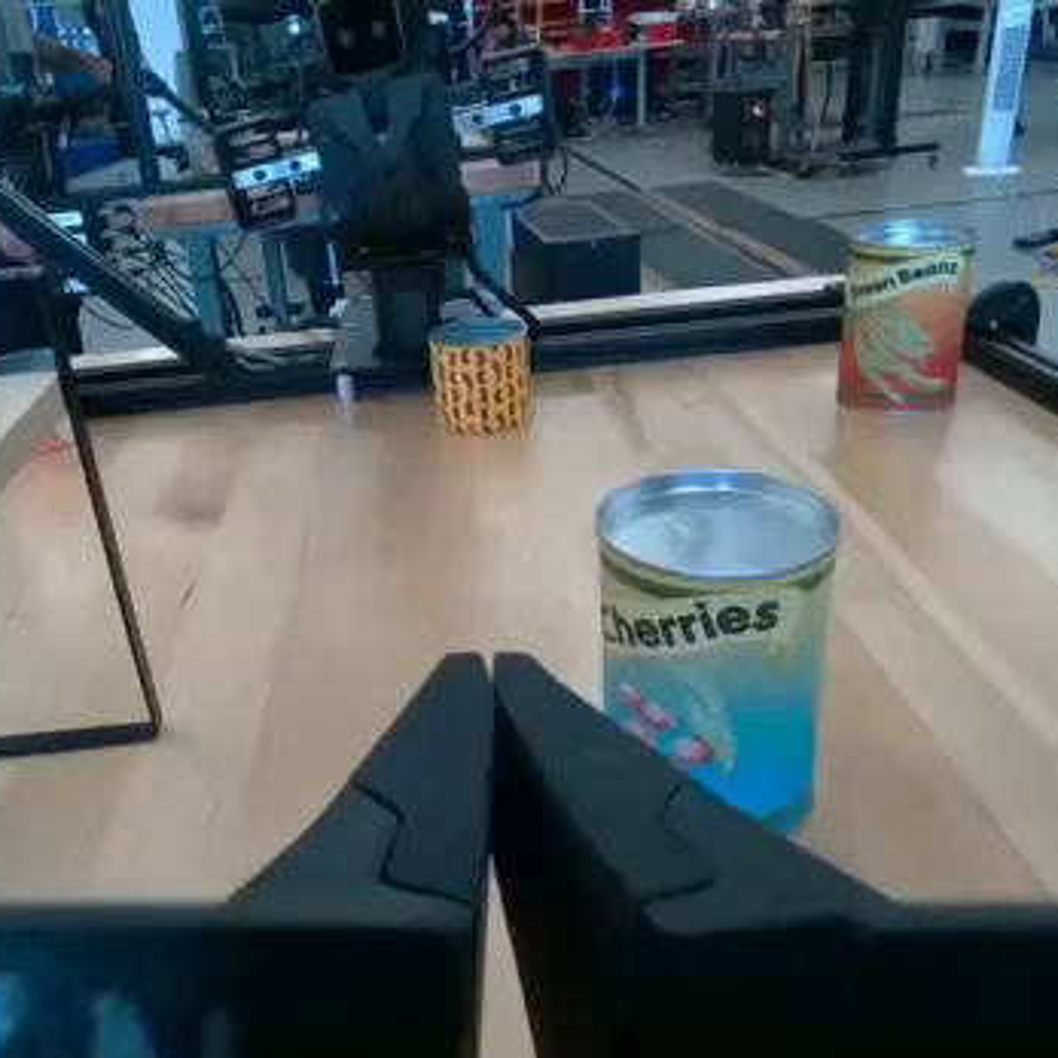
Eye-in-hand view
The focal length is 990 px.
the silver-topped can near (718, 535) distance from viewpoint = 28 centimeters
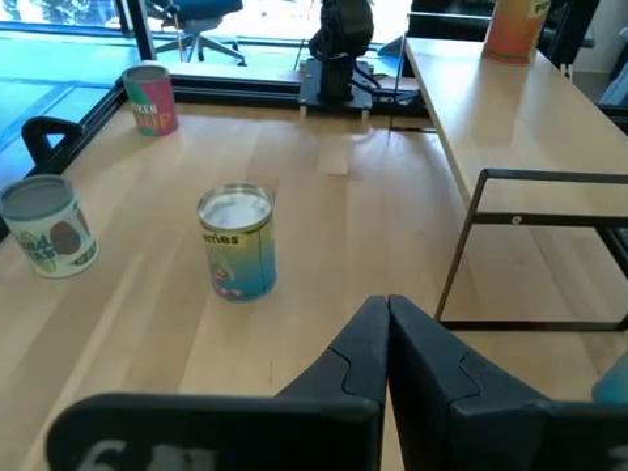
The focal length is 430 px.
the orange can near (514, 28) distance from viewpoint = 56 centimeters
